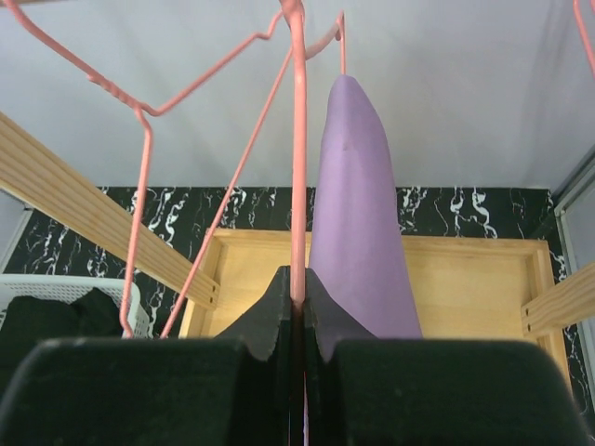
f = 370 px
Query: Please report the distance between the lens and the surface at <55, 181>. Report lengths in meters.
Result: 0.323 meters
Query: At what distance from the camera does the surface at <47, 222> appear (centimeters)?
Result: 83.2 centimeters
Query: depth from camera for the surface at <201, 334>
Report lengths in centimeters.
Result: 63.0 centimeters
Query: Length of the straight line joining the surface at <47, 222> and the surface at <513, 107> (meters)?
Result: 0.951 meters
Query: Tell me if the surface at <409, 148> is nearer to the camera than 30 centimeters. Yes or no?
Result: no
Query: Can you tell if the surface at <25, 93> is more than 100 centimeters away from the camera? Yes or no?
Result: no
